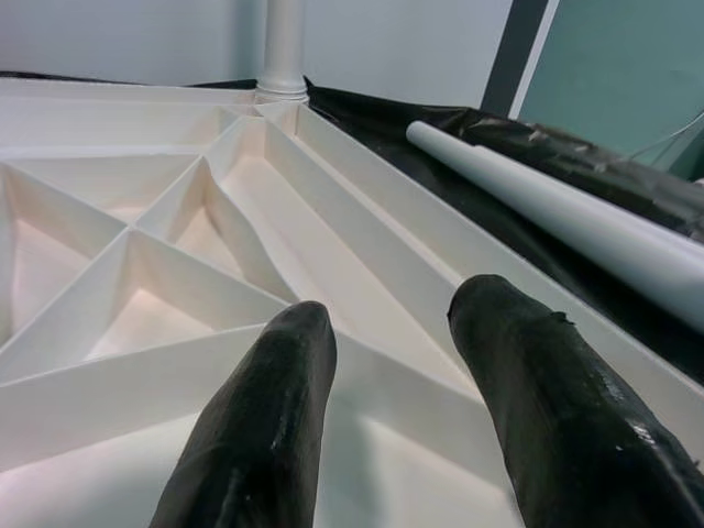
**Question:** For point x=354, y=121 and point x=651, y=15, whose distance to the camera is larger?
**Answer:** point x=651, y=15

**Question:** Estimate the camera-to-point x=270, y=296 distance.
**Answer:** about 18 centimetres

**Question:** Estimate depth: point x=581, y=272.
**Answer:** about 32 centimetres

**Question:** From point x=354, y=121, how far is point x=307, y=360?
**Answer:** about 52 centimetres

